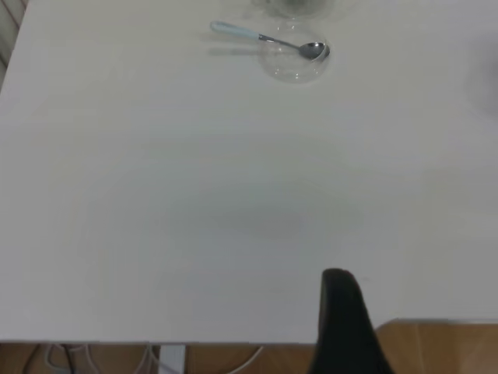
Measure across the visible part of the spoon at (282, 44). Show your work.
Real span: about 15.3 cm
Opposite edges: (211, 29), (329, 54)
Span in the image = sqrt((329 - 211)^2 + (54 - 29)^2) = 121 px
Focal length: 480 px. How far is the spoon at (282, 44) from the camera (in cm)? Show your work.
Distance from the camera = focal length * real span / span in the image = 480 * 15.3 / 121 = 60.7 cm
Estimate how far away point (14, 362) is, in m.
1.28
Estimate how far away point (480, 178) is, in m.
0.52
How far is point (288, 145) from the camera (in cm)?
53.7
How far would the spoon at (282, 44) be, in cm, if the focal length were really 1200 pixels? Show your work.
Distance from the camera = focal length * real span / span in the image = 1200 * 15.3 / 121 = 151.7 cm
